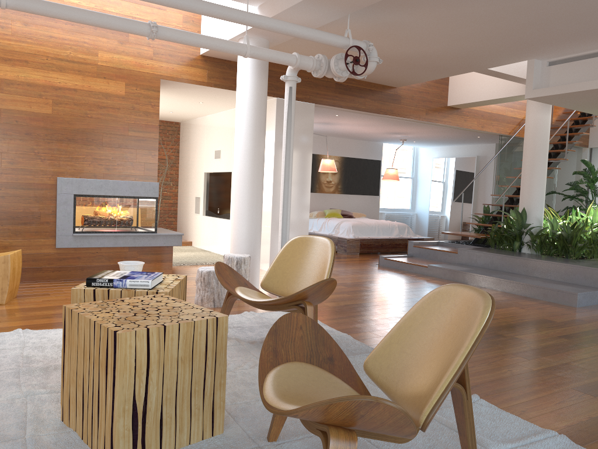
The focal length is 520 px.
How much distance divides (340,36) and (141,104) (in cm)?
246

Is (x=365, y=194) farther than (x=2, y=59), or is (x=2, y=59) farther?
(x=365, y=194)

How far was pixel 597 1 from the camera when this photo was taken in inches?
165

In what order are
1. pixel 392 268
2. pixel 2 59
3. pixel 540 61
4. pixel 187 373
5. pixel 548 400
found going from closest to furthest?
pixel 187 373 → pixel 548 400 → pixel 2 59 → pixel 540 61 → pixel 392 268

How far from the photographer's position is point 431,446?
86.6 inches

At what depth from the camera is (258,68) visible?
17.5ft

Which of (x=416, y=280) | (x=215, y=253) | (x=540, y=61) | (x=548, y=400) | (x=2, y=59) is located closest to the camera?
(x=548, y=400)

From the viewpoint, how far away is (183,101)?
734cm

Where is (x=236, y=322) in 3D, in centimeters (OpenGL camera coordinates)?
(-50, -78, -411)

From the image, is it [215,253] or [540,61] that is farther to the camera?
[215,253]

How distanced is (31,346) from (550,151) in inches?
345

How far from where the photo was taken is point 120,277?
2.73 meters

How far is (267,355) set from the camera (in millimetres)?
2029

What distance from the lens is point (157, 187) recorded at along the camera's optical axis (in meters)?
5.94

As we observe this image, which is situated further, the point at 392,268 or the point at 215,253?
the point at 215,253

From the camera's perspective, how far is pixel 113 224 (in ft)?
18.8

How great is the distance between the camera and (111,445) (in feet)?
6.32

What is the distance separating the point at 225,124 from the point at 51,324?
4.83 m

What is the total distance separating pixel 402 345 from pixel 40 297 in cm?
381

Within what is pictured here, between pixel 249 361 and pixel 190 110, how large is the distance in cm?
579

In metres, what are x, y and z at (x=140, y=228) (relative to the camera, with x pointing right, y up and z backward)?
(-1.80, -0.05, -5.89)

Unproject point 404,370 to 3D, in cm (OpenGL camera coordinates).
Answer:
(40, -55, -196)

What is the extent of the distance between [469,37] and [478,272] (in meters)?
2.91
